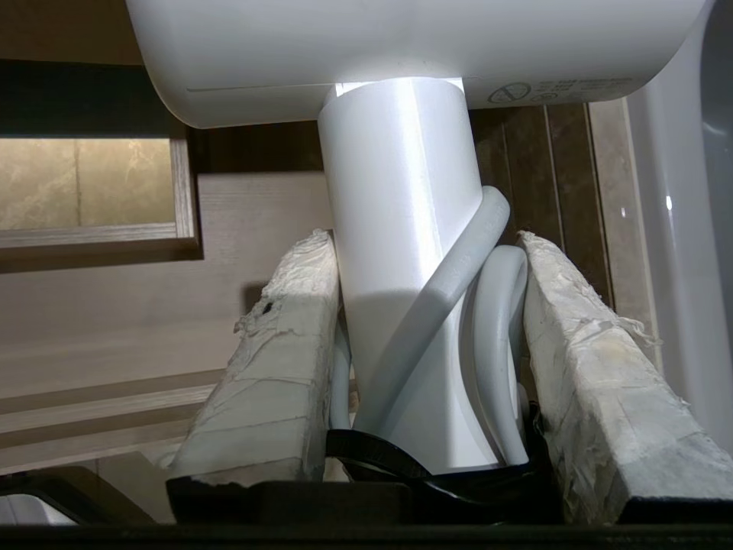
Prompt: What's the distance to the point at (101, 289) from the camera position?
1. 258.5 cm
2. 523.8 cm
3. 63.0 cm
4. 127.6 cm
Response: 3. 63.0 cm

Prompt: The point at (543, 163) vs the point at (240, 173): is the first one farther from the camera?
1. No
2. Yes
Response: 1. No

Prompt: What's the 3D distance the point at (222, 180) to the point at (240, 173), in centimeters?
Response: 2.7 cm

